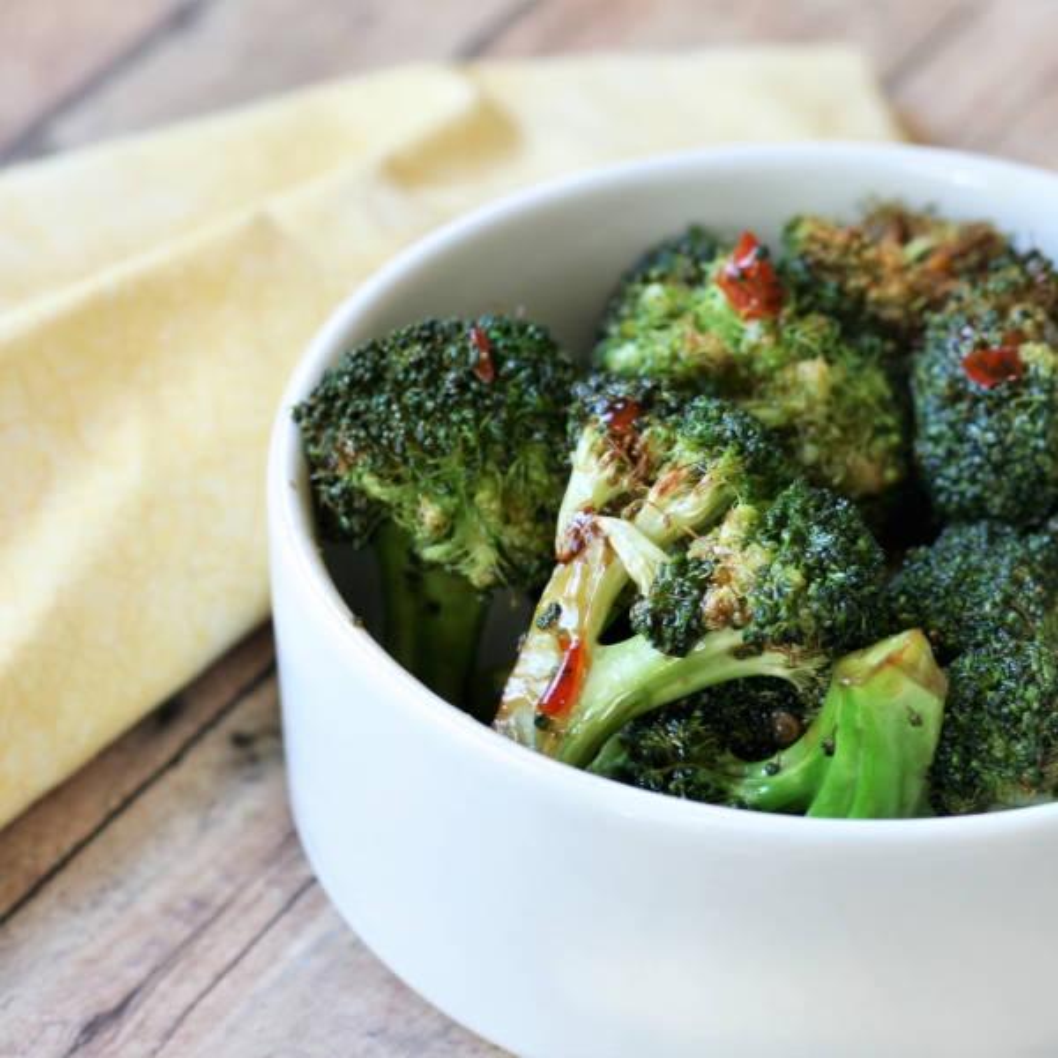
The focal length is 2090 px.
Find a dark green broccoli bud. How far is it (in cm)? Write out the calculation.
Location: (441, 475)
Edges: (431, 686), (452, 320)
Size in pixels = sqrt((452 - 431)^2 + (686 - 320)^2) = 367 px
Real size ≈ 5.4 cm
Depth = focal length * real size / size in pixels = 2090 * 5.4 / 367 = 30.8 cm
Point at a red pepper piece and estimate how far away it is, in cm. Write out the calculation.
Location: (750, 281)
Edges: (743, 231), (760, 316)
Size in pixels = sqrt((760 - 743)^2 + (316 - 231)^2) = 87 px
Real size ≈ 1.4 cm
Depth = focal length * real size / size in pixels = 2090 * 1.4 / 87 = 33.6 cm
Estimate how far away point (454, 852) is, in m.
0.283
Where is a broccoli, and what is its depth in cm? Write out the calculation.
Location: (693, 595)
Edges: (496, 722), (827, 492)
Size in pixels = sqrt((827 - 496)^2 + (722 - 492)^2) = 403 px
Real size ≈ 5.5 cm
Depth = focal length * real size / size in pixels = 2090 * 5.5 / 403 = 28.5 cm
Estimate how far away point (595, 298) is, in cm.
37.2
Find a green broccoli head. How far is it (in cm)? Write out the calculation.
Location: (801, 766)
Edges: (589, 769), (938, 723)
Size in pixels = sqrt((938 - 589)^2 + (769 - 723)^2) = 352 px
Real size ≈ 4.7 cm
Depth = focal length * real size / size in pixels = 2090 * 4.7 / 352 = 27.9 cm
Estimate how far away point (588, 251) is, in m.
0.365
